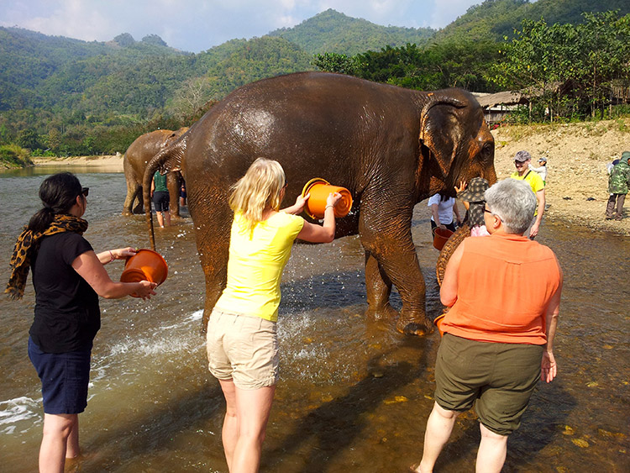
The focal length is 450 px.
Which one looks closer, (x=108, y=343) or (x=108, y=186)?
(x=108, y=343)

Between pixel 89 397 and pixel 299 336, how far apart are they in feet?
7.16

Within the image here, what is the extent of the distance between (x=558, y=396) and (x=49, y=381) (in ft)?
12.7

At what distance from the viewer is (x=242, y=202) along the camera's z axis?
98.4 inches

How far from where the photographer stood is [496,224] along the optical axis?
2.46m

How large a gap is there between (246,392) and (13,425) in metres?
2.40

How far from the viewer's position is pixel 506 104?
1430 inches

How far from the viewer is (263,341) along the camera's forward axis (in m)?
2.45

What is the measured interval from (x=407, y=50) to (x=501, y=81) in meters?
22.2

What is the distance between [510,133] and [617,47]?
9.29 metres

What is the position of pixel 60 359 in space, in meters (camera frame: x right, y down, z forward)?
(-1.52, 0.73, 2.68)

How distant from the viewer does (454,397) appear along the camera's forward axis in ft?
8.38

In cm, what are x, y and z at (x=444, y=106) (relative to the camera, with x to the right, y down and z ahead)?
(141, -141, 488)

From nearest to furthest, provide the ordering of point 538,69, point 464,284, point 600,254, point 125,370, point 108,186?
point 464,284 < point 125,370 < point 600,254 < point 108,186 < point 538,69

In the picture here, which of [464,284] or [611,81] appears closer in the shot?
[464,284]

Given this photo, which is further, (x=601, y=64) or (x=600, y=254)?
(x=601, y=64)

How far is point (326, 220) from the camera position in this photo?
2.83 meters

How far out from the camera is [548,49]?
104ft

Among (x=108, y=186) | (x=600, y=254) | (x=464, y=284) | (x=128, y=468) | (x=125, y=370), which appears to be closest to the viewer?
(x=464, y=284)

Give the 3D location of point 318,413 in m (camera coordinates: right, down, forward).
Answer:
(0.03, 1.45, 3.67)

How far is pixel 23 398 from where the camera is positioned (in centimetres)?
390

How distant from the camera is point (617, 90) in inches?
1106

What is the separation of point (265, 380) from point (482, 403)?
1215 millimetres
